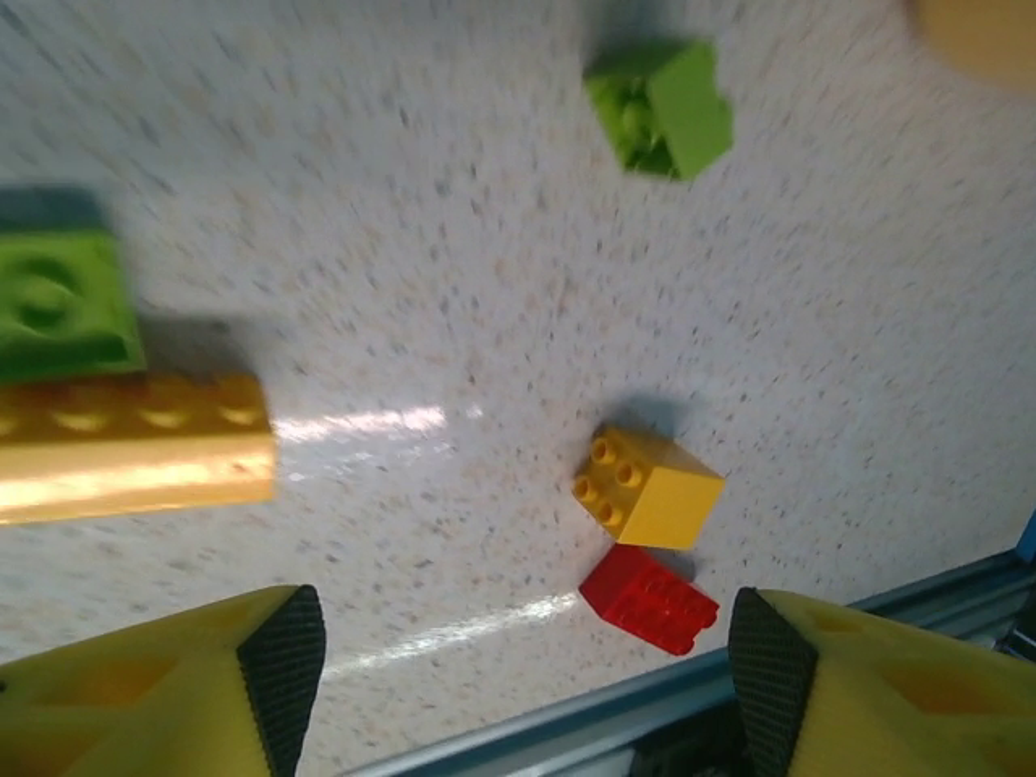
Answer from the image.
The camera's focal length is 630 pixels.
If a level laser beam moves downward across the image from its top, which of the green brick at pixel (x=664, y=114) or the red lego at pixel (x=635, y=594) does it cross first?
the green brick
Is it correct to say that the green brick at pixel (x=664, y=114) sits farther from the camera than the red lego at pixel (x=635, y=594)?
no
